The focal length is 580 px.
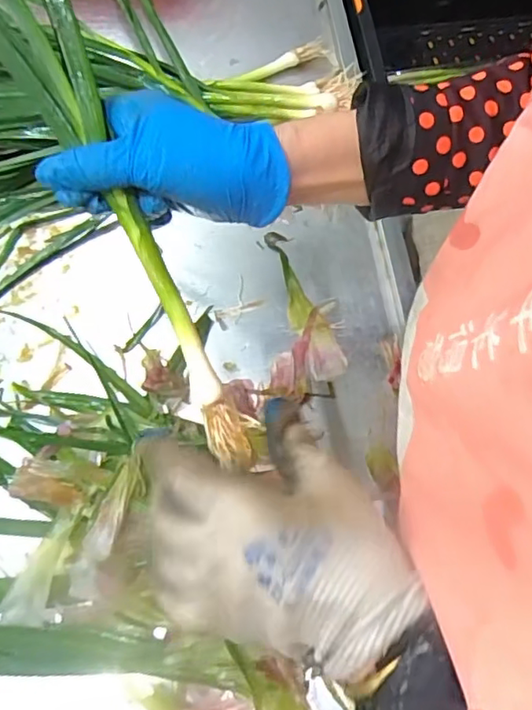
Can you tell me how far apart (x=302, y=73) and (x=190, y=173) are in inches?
16.29

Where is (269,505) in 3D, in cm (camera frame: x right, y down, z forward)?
(0.3, 7.1, 29.8)

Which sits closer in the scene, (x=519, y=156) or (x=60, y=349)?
(x=519, y=156)

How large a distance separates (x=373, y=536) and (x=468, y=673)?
76 millimetres

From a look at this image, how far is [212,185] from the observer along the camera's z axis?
30.7 cm

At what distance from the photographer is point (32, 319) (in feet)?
1.834

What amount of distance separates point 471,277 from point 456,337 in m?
0.041

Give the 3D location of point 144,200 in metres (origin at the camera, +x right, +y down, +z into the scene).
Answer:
(-0.068, -0.088, 0.322)

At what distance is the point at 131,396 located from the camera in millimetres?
519

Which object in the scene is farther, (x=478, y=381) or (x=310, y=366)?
(x=310, y=366)

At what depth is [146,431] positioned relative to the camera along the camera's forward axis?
0.489m

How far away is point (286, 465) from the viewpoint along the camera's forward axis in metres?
0.326

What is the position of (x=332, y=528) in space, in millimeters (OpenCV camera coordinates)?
(33, 81, 292)

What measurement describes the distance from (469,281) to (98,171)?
200 mm

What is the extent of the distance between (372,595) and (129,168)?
0.240 meters

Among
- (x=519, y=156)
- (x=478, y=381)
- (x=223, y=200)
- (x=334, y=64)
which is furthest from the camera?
(x=334, y=64)

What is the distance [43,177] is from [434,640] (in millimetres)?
290

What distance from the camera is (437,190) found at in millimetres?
340

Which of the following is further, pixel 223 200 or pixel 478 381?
pixel 223 200

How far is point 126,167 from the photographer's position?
0.299 meters

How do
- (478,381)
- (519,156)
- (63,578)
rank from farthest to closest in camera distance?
(63,578)
(519,156)
(478,381)

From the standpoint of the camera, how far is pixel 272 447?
33.5cm

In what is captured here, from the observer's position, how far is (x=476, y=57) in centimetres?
84.0
